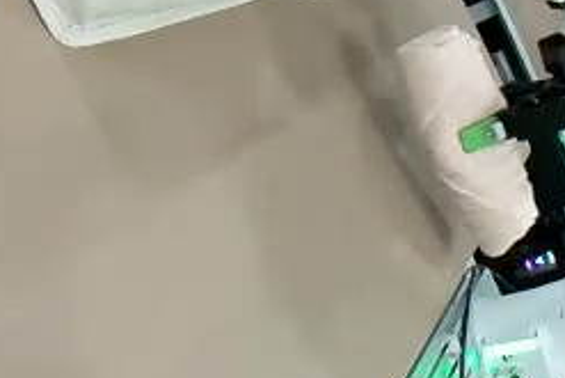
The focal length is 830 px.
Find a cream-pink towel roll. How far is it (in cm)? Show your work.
Location: (454, 92)
Edge pixels: (427, 36), (516, 239)
Span in pixels = sqrt((516 - 427)^2 + (239 - 36)^2) = 222 px
Actual span: about 21.1 cm
Distance from the camera = focal length * actual span / span in pixels = 830 * 21.1 / 222 = 78.9 cm
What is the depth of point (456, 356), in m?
1.080
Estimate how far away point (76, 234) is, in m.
0.392
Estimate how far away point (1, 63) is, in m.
0.383
